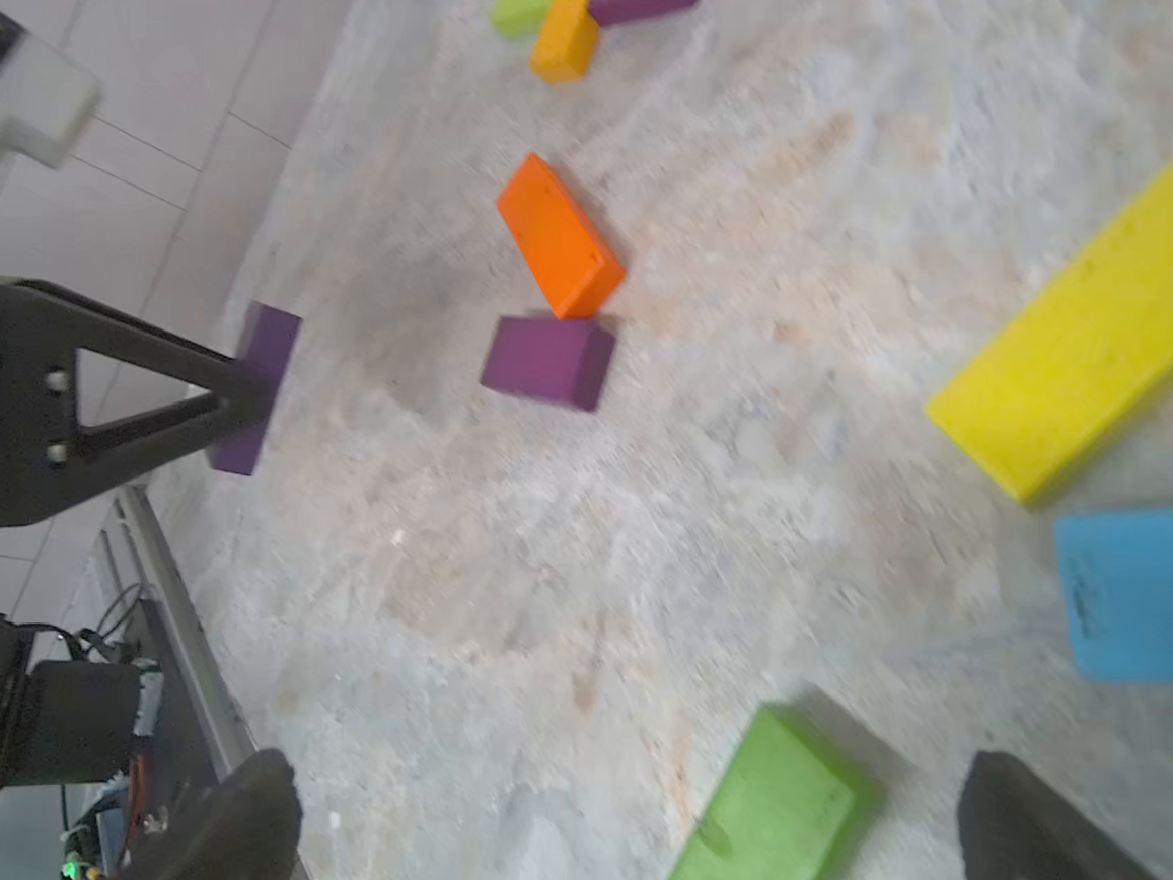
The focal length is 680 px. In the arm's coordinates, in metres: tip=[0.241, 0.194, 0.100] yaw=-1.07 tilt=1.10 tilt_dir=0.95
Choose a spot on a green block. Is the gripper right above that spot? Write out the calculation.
Green block: pixel (760, 842)
Going straight down, the gripper lands at: (877, 776)
Gap right in the picture ≈ -0.026 m
Gap up in the picture ≈ -0.013 m
Picture right, in the arm's axes = (cos(yaw), sin(yaw)) = (cos(-1.07), sin(-1.07)) = (0.480, -0.877)
Picture up, in the arm's axes = (-sin(yaw), cos(yaw)) = (0.877, 0.480)
Move = gap right * picture right + gap up * picture up = -0.026 * (0.480, -0.877) + (-0.013) * (0.877, 0.480) = (-0.024, 0.017) m
Target = tip + move = (0.241, 0.194) + (-0.024, 0.017) = (0.217, 0.211) m
Length of the move = sqrt((-0.024)^2 + 0.017^2) = 0.029 m
Lined up (within 0.02 m)? 0.029 >= 0.02, so no
